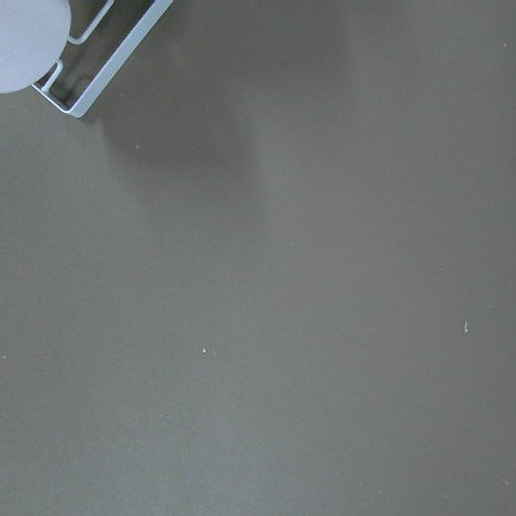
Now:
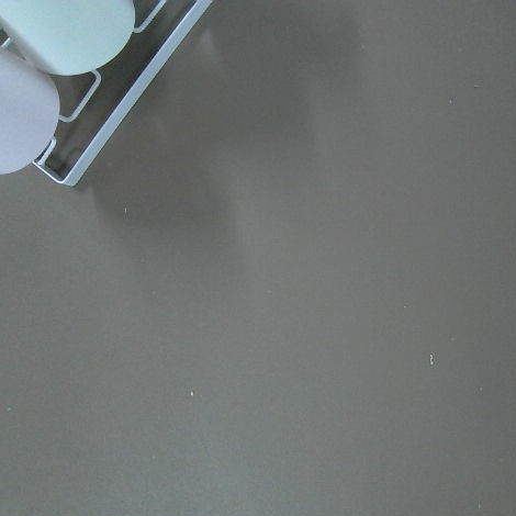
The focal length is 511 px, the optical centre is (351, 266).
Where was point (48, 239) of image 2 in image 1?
[51, 175]
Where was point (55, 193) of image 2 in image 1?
[60, 124]
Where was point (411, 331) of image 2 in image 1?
[445, 294]
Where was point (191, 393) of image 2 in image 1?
[204, 350]
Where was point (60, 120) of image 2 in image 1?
[69, 41]
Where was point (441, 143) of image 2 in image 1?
[492, 89]
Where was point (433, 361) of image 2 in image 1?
[466, 329]
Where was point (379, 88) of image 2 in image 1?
[426, 24]
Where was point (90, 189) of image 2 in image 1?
[99, 122]
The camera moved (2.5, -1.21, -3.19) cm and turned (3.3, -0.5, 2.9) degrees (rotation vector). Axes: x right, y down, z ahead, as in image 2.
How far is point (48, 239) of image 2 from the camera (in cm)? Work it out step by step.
Match in image 1: (51, 175)
Lens distortion: small
Corrected for the turn = (51, 175) rotated by (-3.3, 0.5, -2.9) degrees = (56, 220)
Shift in y = 220 - 239 = -19 px
Pixels from centre = 220 - 266 = -46 px
Depth = (focal length * move down - pixels from centre * move ahead) / shift = (511 * (-1.21) - (-46) * (-3.19)) / (-19) = (-618.31 - 146.74) / (-19) = -765.05 / (-19) = 40.3 cm
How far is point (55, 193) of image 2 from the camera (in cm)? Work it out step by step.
Match in image 1: (60, 124)
Lens distortion: small
Corrected for the turn = (60, 124) rotated by (-3.3, 0.5, -2.9) degrees = (64, 170)
Shift in y = 170 - 193 = -23 px
Pixels from centre = 170 - 266 = -96 px
Depth = (focal length * move down - pixels from centre * move ahead) / shift = (511 * (-1.21) - (-96) * (-3.19)) / (-23) = (-618.31 - 306.24) / (-23) = -924.55 / (-23) = 40.2 cm
